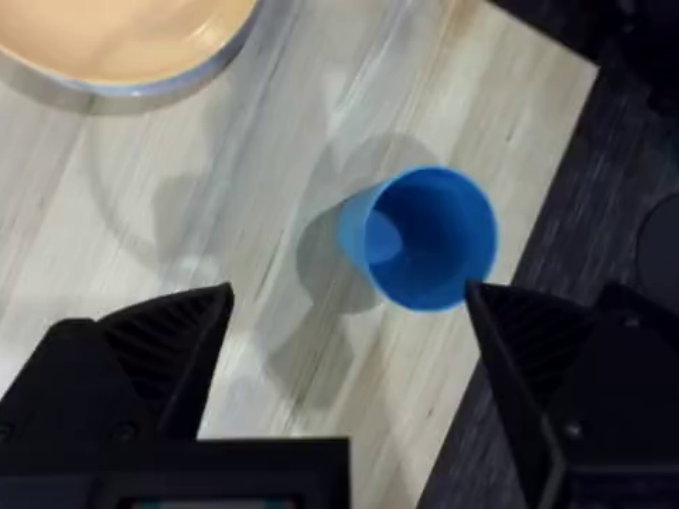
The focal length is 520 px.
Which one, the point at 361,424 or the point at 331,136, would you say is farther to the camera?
the point at 361,424

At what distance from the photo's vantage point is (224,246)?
34.2cm

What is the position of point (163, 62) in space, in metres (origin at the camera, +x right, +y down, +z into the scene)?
(-0.100, -0.109, 0.293)

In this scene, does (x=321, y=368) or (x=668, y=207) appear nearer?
(x=321, y=368)

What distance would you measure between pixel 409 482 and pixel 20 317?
0.29m

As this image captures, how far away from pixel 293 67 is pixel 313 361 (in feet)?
0.66

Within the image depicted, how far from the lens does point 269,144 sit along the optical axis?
0.34 m

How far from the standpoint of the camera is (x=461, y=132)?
37.6 centimetres

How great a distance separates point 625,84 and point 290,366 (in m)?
1.51

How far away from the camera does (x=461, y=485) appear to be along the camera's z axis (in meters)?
1.48

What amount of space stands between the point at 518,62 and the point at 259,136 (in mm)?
201

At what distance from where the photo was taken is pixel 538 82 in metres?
0.39

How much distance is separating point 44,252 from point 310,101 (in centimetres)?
19.3

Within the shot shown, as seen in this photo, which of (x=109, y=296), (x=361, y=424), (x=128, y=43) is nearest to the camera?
(x=128, y=43)

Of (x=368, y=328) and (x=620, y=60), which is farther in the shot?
(x=620, y=60)

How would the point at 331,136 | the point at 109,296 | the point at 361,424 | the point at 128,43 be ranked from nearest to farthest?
the point at 128,43 → the point at 109,296 → the point at 331,136 → the point at 361,424

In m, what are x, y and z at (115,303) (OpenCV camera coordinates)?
(-0.142, 0.031, 0.329)

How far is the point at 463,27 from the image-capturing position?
37.0cm

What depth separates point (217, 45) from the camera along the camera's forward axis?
290 millimetres

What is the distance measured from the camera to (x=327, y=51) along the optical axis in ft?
1.14

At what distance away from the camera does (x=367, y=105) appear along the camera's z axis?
0.36 metres

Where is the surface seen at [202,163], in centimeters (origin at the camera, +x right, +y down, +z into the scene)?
(-8.8, -5.9, 33.4)

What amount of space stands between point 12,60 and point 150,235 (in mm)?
128
